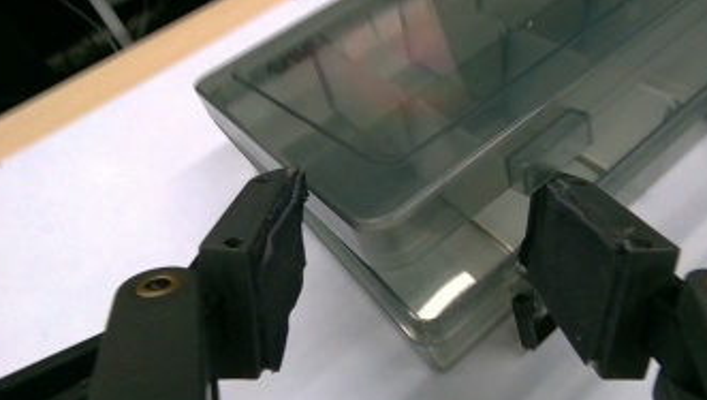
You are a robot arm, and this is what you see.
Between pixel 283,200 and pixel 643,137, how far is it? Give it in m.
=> 0.092 metres
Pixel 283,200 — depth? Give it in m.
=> 0.095 metres
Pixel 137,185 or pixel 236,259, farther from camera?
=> pixel 137,185
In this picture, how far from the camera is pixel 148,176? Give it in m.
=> 0.230 metres
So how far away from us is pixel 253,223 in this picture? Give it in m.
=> 0.085 metres
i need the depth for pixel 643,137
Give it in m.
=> 0.113 metres
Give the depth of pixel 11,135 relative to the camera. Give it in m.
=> 0.326 metres
